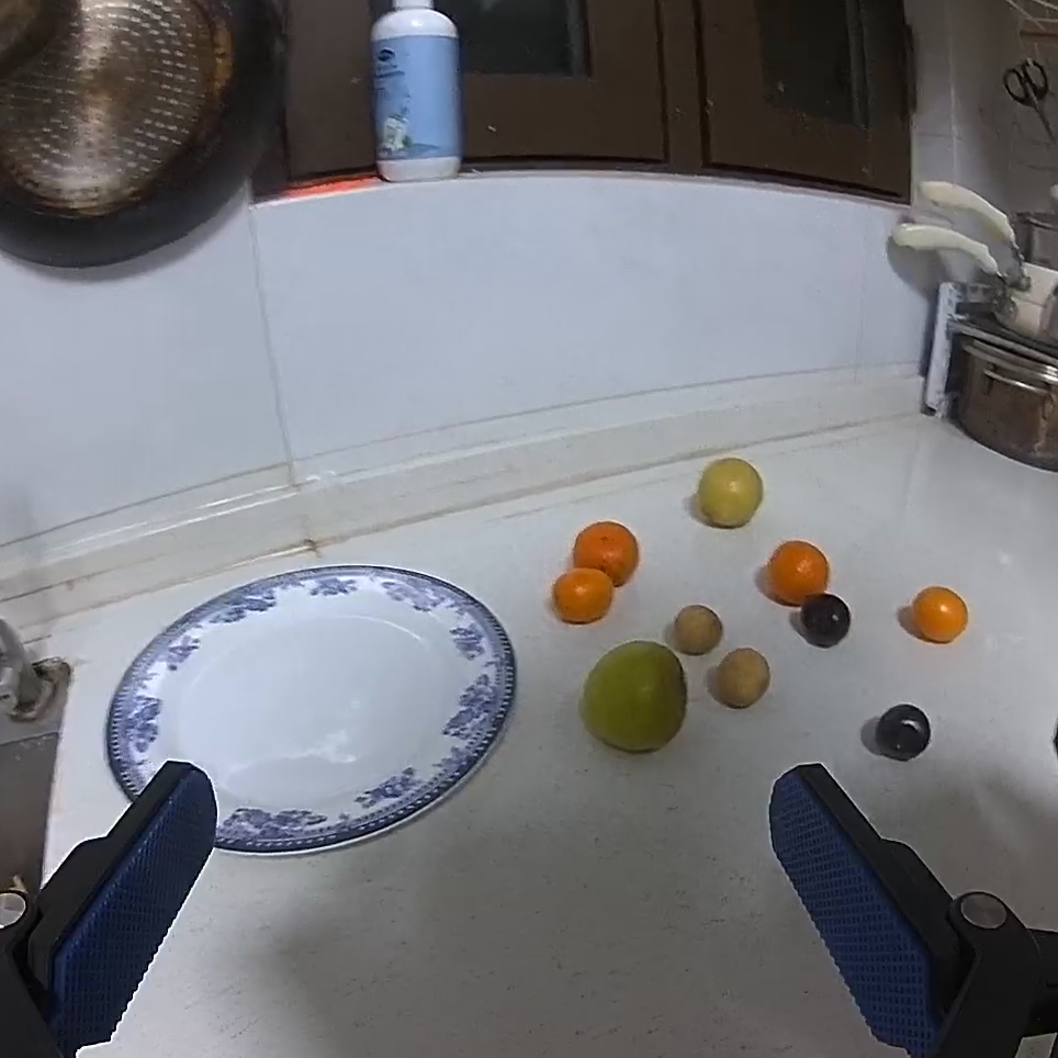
Operator: Keeping the small orange located at (607,547) where it is, which way must the blue-patterned plate located at (333,700) be moved to reach it, right or left?
Robot: right
Operator: Based on the image, is the yellow-green fruit located at (638,695) less than 97 millimetres across?
Robot: yep
Operator: What horizontal direction, left or right, takes the yellow-green fruit located at (638,695) to the blue-patterned plate located at (333,700) in this picture?
Robot: left
